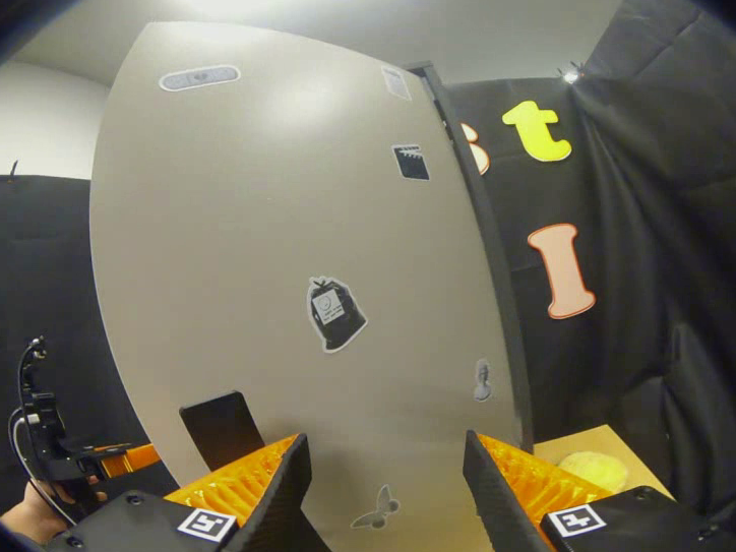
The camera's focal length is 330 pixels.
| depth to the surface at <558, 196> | 84.6 centimeters |
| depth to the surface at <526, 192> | 86.5 centimeters |
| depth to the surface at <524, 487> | 7.7 centimeters |
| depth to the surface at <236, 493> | 7.9 centimeters |
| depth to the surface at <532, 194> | 86.2 centimeters |
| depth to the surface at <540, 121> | 86.3 centimeters |
